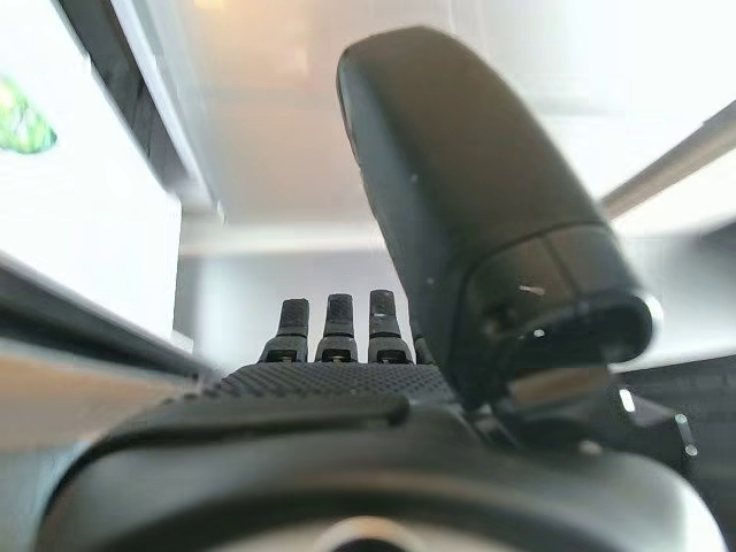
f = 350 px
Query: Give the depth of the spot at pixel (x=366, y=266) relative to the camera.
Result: About 920 mm.
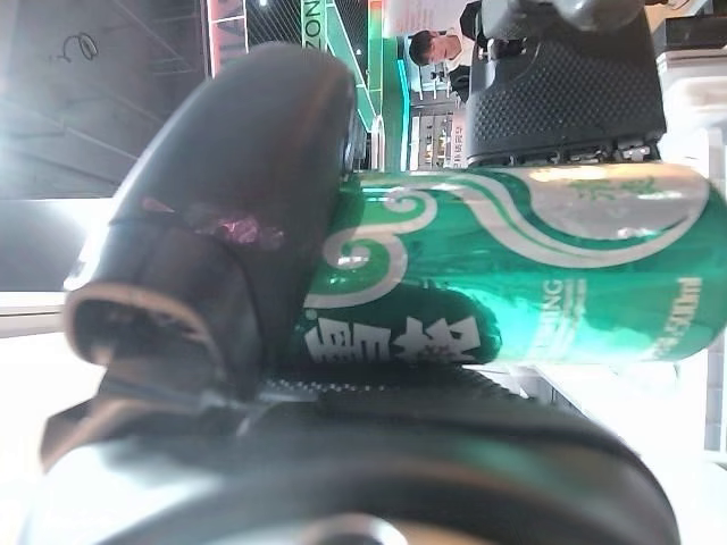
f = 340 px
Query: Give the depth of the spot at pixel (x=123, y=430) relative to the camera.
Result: About 52 mm.
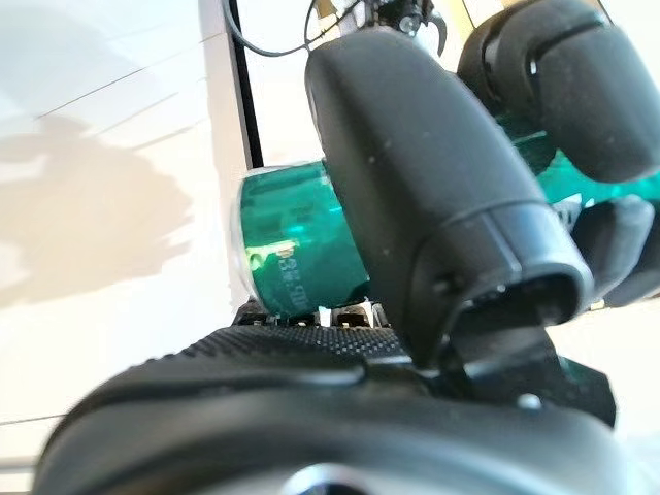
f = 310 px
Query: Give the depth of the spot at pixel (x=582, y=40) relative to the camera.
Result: About 75 mm.
